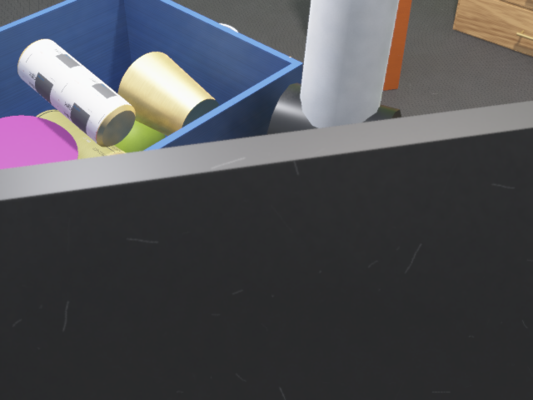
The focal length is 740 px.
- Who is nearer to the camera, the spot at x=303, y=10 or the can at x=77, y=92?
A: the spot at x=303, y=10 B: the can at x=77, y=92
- B
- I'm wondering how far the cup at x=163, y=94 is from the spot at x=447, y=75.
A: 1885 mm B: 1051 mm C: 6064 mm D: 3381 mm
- A
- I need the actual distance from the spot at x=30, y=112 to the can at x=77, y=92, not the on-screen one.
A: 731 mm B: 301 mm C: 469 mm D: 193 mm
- D
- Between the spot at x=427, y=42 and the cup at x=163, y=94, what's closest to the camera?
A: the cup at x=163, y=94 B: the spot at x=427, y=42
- A
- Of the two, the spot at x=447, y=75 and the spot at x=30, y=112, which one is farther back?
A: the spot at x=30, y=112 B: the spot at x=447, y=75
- B
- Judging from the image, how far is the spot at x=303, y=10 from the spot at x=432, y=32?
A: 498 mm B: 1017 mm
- A
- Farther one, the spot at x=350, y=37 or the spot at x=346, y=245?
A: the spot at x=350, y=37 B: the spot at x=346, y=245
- A
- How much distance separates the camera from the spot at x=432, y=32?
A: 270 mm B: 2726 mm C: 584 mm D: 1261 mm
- B
